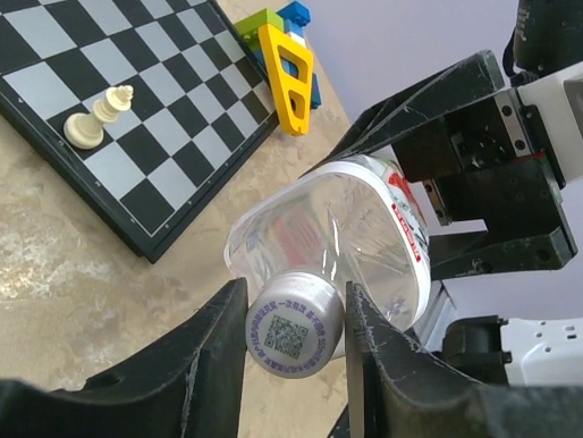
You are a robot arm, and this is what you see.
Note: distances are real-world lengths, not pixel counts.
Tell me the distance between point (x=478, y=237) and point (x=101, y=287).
Best guess: 256 millimeters.
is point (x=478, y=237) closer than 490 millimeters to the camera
yes
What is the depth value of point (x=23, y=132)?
Close to 302 millimeters.
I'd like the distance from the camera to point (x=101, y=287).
It's about 318 millimeters away.
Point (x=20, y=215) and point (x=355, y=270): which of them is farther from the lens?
That would be point (x=20, y=215).
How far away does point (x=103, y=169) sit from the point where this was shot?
Approximately 329 millimeters.
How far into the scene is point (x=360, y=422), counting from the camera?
Roughly 91 millimeters from the viewpoint.
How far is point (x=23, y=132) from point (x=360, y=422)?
My estimate is 303 millimeters.
